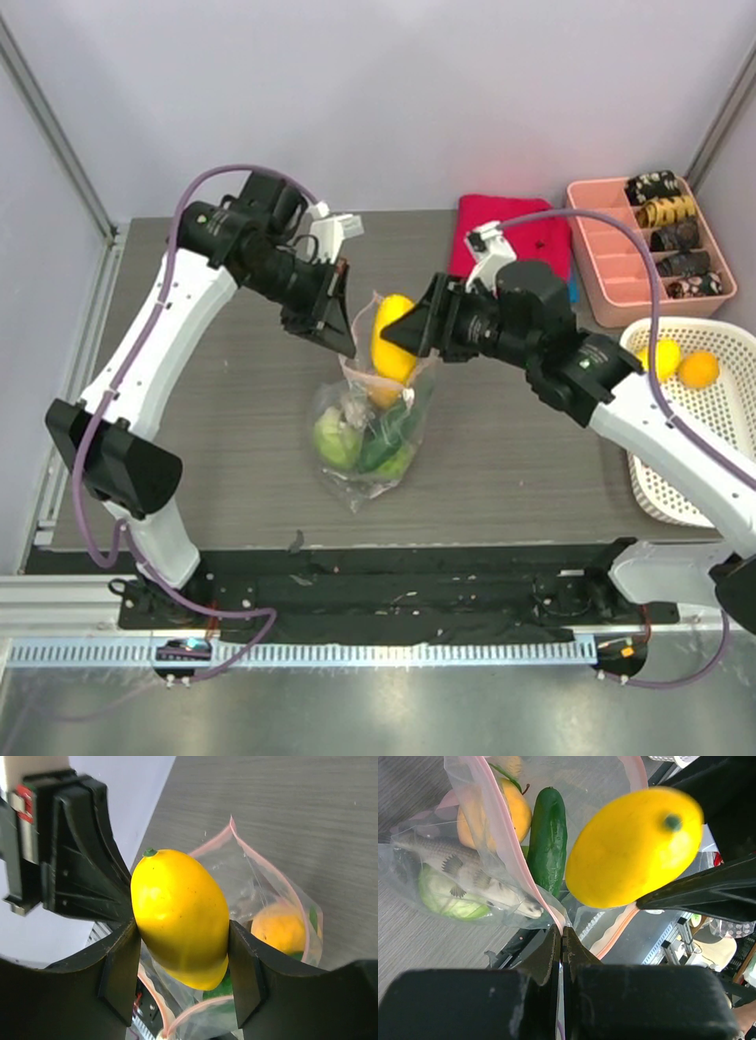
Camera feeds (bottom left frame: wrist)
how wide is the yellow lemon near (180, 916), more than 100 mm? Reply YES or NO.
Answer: NO
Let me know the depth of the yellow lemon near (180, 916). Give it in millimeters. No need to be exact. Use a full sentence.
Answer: The estimated depth of the yellow lemon near (180, 916) from the camera is 117 mm.
